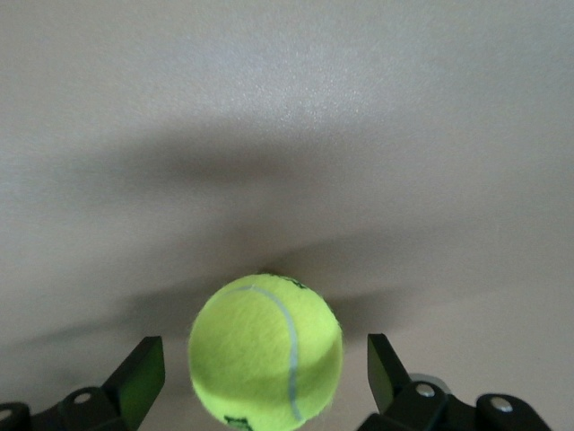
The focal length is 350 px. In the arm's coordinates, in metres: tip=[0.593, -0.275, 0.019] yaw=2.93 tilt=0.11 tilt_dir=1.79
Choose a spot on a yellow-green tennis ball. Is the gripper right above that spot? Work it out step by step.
Yellow-green tennis ball: at (265, 350)
Where the gripper would land: (266, 343)
Offset right in the image: about 0.000 m
Offset up in the image: about 0.017 m (measured parallel to the ground, though from here the point appears below the landing spot)
Image right, in the arm's axes = (cos(yaw), sin(yaw)) = (cos(2.93), sin(2.93)) = (-0.978, 0.210)
Image up, in the arm's axes = (-sin(yaw), cos(yaw)) = (-0.210, -0.978)
Move = offset right * image right + offset up * image up = 0.000 * (-0.978, 0.210) + 0.017 * (-0.210, -0.978) = (-0.004, -0.017) m
New position = tip + move = (0.593, -0.275) + (-0.004, -0.017) = (0.589, -0.292) m
Distance to move = sqrt((-0.004)^2 + (-0.017)^2) = 0.017 m
Lined up (within 0.02 m)? 0.017 < 0.02, so yes
